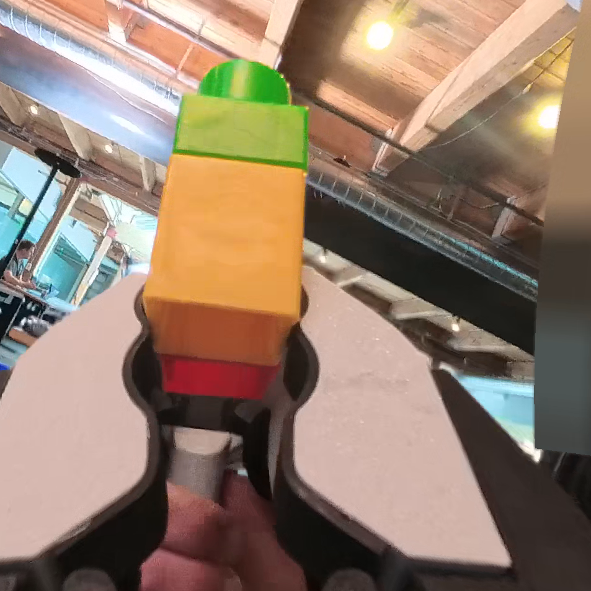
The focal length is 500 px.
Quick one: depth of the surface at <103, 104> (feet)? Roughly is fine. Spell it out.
Fourteen feet

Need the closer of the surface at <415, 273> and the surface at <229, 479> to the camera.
The surface at <229, 479>

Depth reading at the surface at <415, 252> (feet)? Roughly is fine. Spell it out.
Sixteen feet

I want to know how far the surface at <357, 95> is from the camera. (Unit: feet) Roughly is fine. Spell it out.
Fourteen feet

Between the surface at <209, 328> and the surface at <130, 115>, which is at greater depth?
The surface at <130, 115>

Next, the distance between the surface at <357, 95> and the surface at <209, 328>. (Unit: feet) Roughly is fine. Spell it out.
Fifteen feet

